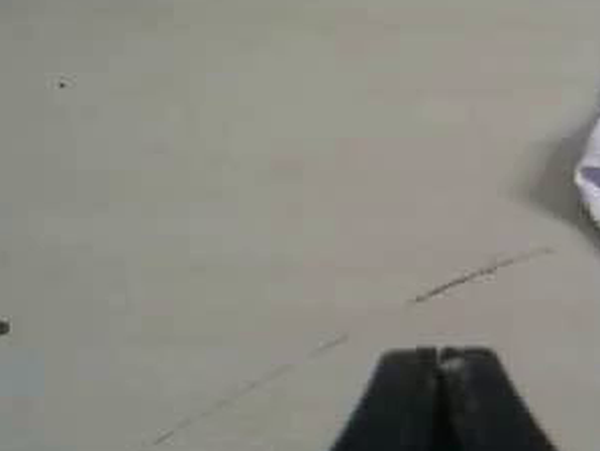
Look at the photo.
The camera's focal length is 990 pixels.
Ranking the spot at pixel [104, 407] and the spot at pixel [372, 166] by depth, the farther comes out as the spot at pixel [372, 166].
From where the picture was taken, the spot at pixel [110, 85] is about 51 cm away.
The spot at pixel [326, 435] has a depth from the camera of 33 cm.
The distance from the camera to the spot at pixel [364, 294] is 38 cm.
